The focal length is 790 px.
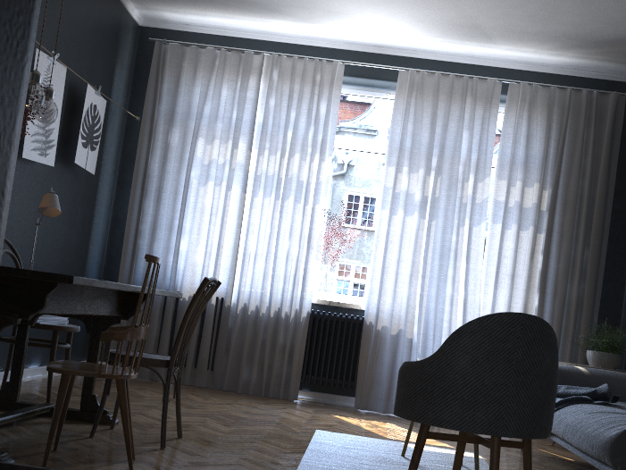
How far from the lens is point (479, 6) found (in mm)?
5635

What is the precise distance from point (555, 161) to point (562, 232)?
1.89 ft

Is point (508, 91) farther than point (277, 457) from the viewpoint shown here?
Yes

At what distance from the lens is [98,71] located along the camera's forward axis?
20.0 ft

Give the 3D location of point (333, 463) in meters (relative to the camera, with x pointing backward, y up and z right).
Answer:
(-3.78, -1.10, 0.10)

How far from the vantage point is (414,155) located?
639 centimetres

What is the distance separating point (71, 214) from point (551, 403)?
4.05 m

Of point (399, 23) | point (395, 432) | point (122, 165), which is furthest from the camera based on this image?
point (122, 165)

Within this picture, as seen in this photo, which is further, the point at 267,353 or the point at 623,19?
the point at 267,353

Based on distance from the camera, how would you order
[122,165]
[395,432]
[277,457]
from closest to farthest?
[277,457] → [395,432] → [122,165]

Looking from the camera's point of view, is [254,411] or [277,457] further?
[254,411]

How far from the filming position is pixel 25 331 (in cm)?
413

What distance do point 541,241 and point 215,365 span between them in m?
2.78

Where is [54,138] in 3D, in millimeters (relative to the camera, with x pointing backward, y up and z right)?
(-5221, 627, -1677)

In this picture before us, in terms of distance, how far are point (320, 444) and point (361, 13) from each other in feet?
11.0

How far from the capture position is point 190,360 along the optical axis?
6.37 meters

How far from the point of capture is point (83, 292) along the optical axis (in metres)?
3.52

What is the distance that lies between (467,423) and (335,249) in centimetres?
401

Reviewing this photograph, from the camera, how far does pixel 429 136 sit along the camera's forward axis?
641 centimetres

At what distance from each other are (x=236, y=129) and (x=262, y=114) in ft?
0.82

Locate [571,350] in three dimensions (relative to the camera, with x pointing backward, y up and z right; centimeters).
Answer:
(-612, -90, 202)

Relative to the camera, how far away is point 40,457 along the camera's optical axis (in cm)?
309

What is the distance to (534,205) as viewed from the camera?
249 inches
